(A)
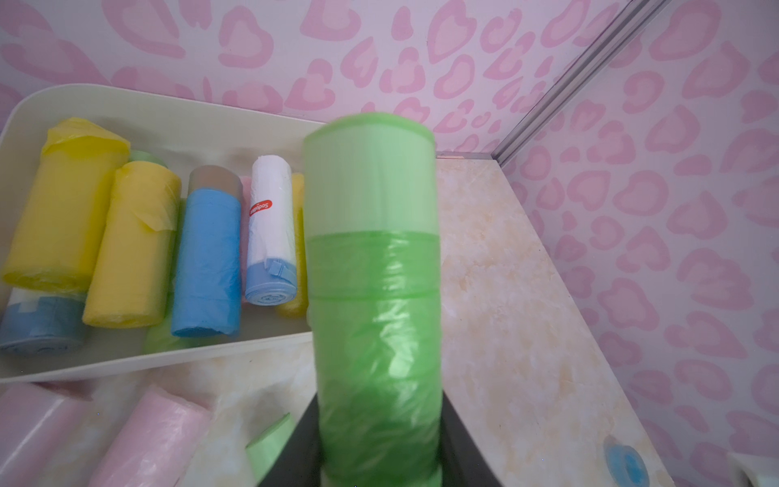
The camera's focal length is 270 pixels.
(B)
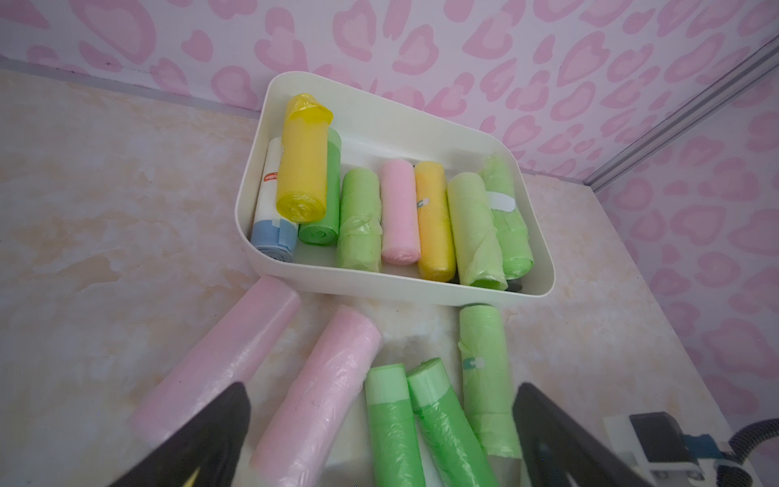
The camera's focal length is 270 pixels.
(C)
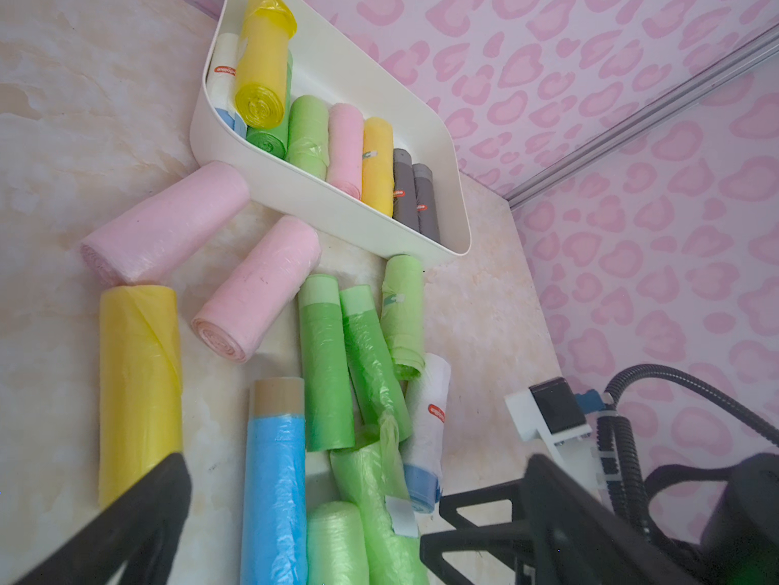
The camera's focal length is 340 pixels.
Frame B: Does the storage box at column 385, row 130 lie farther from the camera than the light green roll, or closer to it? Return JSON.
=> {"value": "farther"}
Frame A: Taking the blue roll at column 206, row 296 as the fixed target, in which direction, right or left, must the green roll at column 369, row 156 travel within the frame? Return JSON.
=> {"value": "left"}
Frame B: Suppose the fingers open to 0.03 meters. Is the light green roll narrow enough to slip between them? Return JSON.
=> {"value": false}
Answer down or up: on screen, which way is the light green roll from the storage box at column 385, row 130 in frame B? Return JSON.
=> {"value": "down"}
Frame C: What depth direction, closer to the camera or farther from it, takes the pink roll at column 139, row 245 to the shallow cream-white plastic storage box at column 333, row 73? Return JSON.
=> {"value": "farther"}
